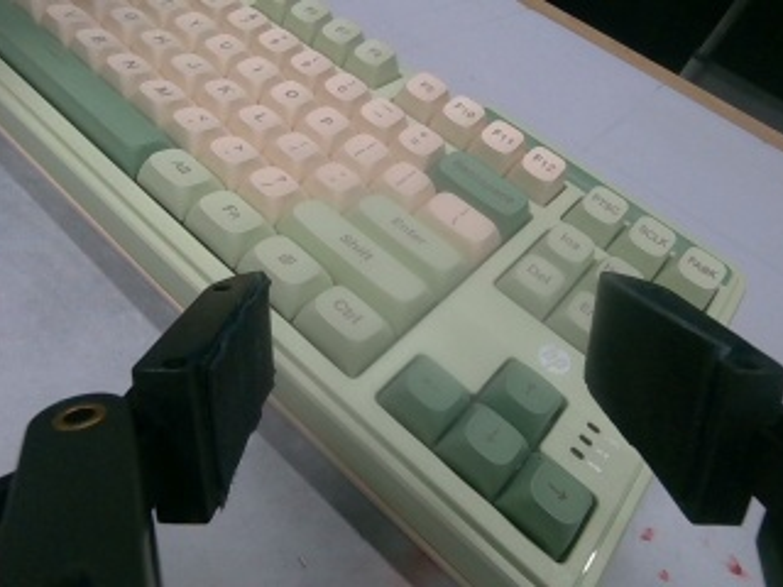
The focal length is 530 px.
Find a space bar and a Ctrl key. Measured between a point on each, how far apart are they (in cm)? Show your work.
Space bar: pixel (67, 81), depth ≈ 17.4 cm
Ctrl key: pixel (343, 326), depth ≈ 13.9 cm
Gap in the image plane ≈ 12.2 cm
Depth gap = 17.4 − 13.9 = 3.5 cm
Straight-line distance = √(gap in the image plane² + depth gap²) = √(12.2² + 3.5²) = 12.7 cm
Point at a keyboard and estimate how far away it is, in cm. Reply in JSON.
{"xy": [236, 128], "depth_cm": 18.2}
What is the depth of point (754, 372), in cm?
6.8
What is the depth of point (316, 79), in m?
0.204
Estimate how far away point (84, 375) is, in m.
0.142
